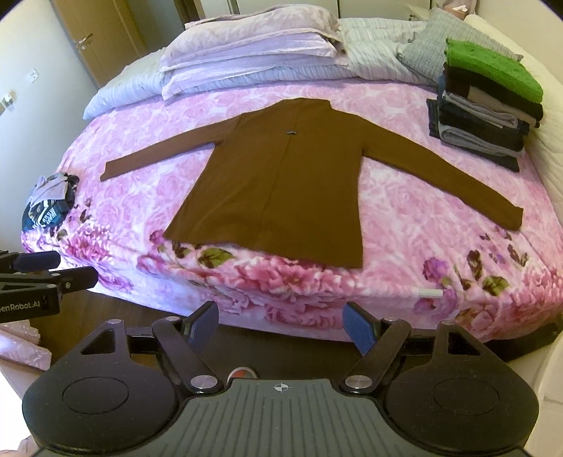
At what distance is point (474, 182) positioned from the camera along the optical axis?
506mm

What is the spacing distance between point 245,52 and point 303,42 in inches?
8.84

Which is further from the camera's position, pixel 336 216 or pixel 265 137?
pixel 265 137

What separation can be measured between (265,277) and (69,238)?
64.4 centimetres

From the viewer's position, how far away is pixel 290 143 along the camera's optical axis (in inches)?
25.55

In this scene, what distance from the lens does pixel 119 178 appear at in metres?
0.698

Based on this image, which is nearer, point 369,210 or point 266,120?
point 369,210

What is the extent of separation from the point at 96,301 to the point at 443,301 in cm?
138.4

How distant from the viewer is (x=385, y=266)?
1.435 ft

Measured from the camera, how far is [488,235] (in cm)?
43.3

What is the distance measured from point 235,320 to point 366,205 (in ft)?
1.314

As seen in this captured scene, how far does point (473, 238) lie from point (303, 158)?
435mm

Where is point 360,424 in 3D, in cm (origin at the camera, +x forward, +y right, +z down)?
(4.4, 1.6, 3.8)

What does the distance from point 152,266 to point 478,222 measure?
71.1 cm

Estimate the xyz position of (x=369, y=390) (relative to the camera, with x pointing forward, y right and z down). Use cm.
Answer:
(5.4, 2.1, 3.6)

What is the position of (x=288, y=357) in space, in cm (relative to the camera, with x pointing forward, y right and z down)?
(89.7, 1.3, 41.4)

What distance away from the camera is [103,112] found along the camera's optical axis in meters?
1.011

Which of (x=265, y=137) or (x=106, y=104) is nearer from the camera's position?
(x=265, y=137)

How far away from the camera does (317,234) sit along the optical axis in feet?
1.589

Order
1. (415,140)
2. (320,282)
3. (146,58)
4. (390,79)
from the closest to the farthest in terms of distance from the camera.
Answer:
(320,282), (415,140), (390,79), (146,58)

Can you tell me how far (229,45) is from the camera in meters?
0.745

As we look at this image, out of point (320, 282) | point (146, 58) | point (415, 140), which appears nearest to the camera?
point (320, 282)

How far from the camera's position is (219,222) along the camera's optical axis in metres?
0.518
